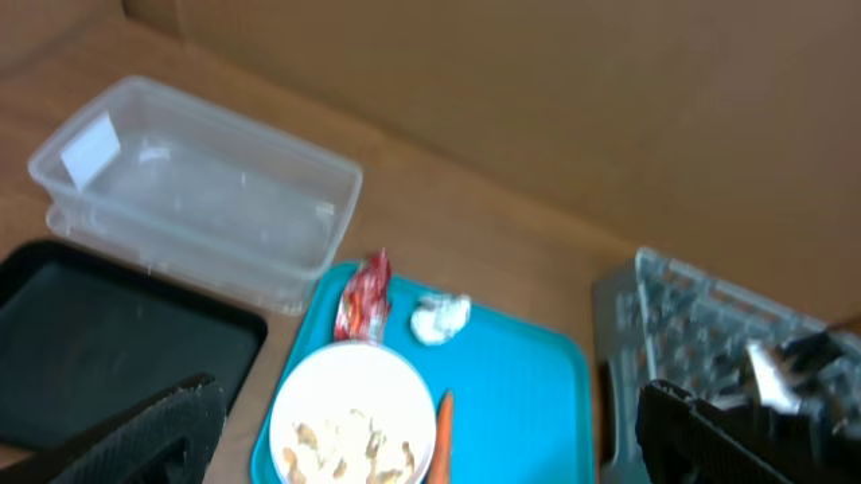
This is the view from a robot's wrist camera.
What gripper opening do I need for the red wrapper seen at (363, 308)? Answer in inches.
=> To grasp the red wrapper seen at (363, 308), the gripper must open about 2.2 in.
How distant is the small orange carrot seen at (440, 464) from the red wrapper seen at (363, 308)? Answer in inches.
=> The vector from the red wrapper seen at (363, 308) to the small orange carrot seen at (440, 464) has a length of 8.1 in.
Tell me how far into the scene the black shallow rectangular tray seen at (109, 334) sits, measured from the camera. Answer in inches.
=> The camera sees the black shallow rectangular tray seen at (109, 334) at a depth of 18.2 in.
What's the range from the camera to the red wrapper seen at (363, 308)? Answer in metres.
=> Looking through the camera, the red wrapper seen at (363, 308) is about 0.563 m away.
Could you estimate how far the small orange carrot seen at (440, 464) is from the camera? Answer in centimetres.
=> The camera is separated from the small orange carrot seen at (440, 464) by 49.0 cm.
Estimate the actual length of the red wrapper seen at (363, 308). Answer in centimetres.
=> The true length of the red wrapper seen at (363, 308), not its pixel size, is 11.3 cm.
